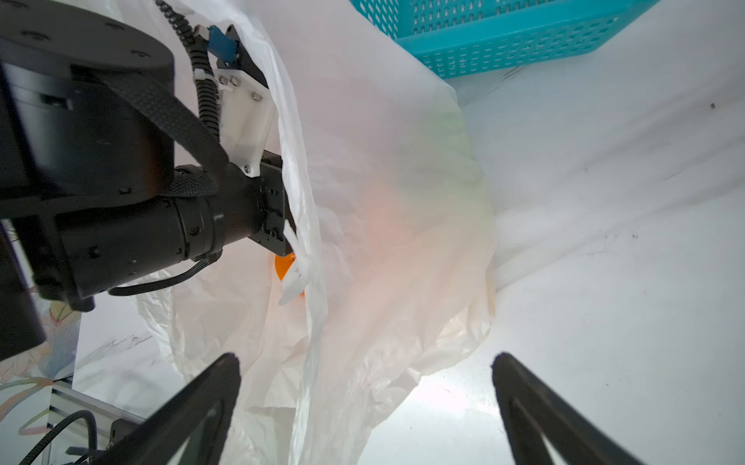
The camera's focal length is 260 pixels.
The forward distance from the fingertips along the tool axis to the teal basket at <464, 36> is 164 mm.
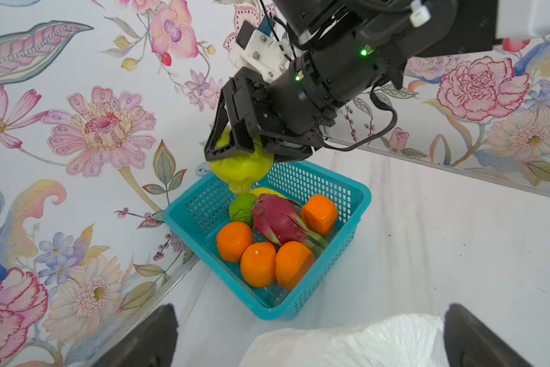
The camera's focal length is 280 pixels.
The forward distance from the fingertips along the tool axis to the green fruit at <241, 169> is 201 mm.
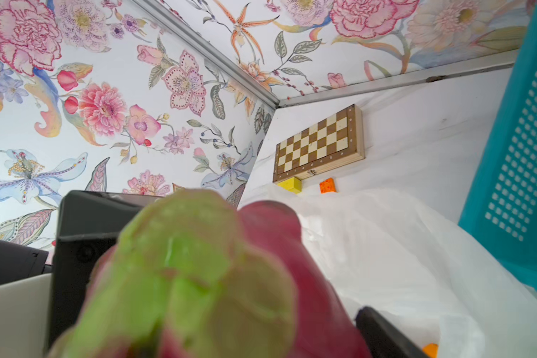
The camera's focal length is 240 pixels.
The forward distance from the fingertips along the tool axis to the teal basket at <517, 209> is 168 mm.
